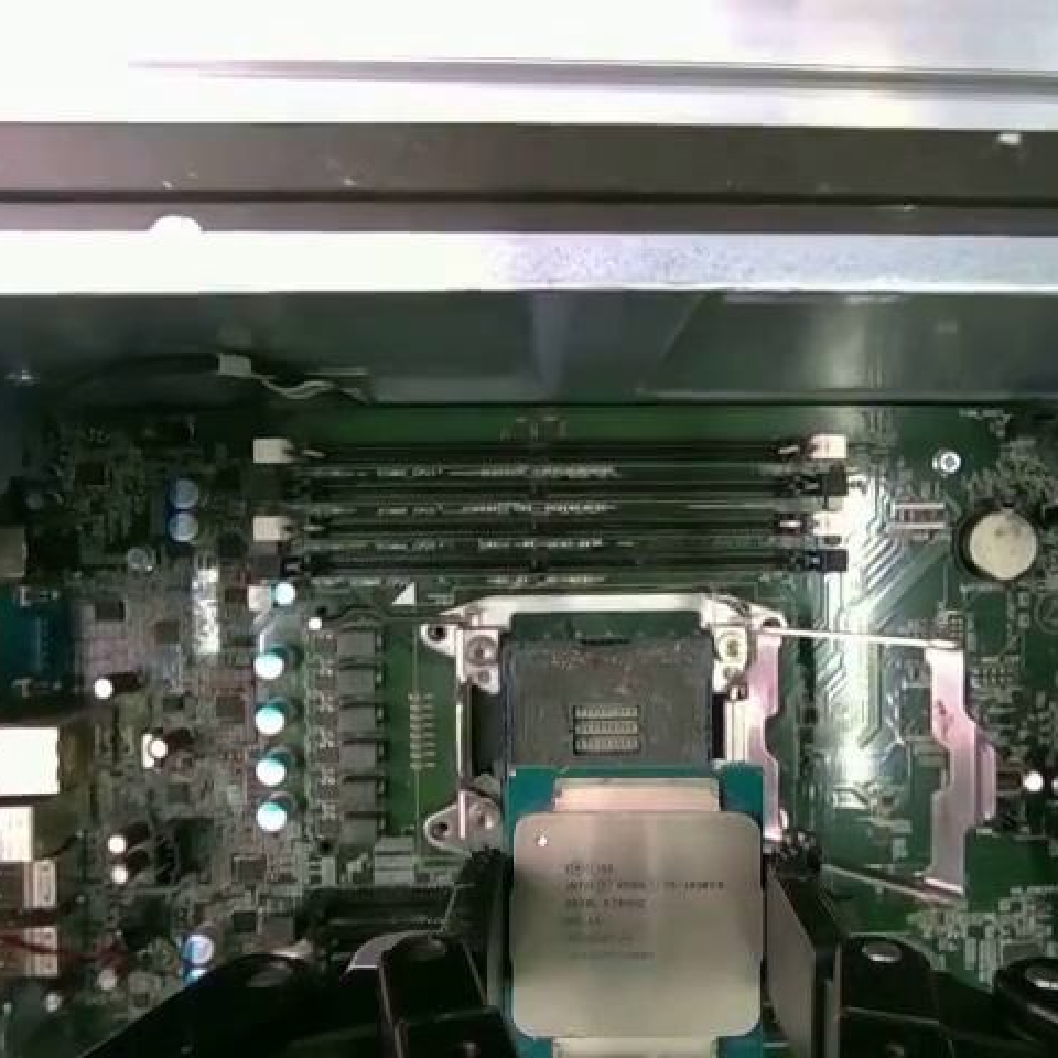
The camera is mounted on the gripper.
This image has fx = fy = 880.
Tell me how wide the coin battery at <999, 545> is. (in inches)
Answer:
0.9 inches
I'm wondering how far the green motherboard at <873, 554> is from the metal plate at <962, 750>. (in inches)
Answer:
2.7 inches
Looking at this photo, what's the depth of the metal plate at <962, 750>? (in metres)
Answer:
0.199 metres
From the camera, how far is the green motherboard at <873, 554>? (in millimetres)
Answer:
253 millimetres
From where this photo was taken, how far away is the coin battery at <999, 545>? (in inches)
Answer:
9.8 inches
